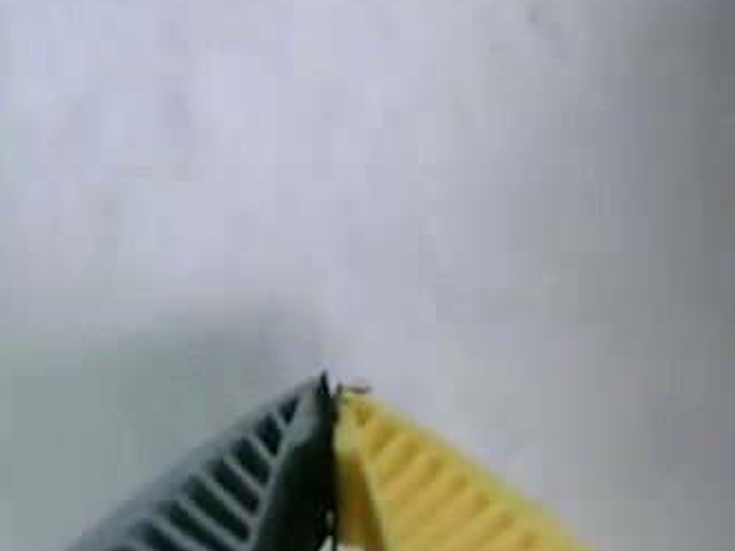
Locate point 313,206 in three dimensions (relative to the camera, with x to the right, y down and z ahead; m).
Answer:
(-0.008, -0.010, 0.147)

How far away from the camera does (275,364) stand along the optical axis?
145mm

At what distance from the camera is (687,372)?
0.459 ft

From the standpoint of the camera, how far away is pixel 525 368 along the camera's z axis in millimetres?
142

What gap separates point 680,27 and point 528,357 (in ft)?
0.176

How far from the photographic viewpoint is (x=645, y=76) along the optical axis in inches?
5.71

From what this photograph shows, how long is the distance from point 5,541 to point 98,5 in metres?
0.080

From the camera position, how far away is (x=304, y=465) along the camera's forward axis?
11.5 cm

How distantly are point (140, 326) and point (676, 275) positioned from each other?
3.06 inches

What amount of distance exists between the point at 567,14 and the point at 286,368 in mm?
67

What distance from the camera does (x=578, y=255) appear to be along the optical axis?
0.143m

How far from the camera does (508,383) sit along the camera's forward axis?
5.59 inches

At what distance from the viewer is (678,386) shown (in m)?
0.140

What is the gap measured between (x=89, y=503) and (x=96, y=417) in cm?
1.2

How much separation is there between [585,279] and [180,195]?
0.061 meters

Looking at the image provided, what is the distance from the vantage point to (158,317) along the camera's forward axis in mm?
147

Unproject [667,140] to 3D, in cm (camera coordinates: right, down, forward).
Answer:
(4.4, -2.0, 14.4)

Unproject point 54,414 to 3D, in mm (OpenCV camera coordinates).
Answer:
(-45, 20, 147)
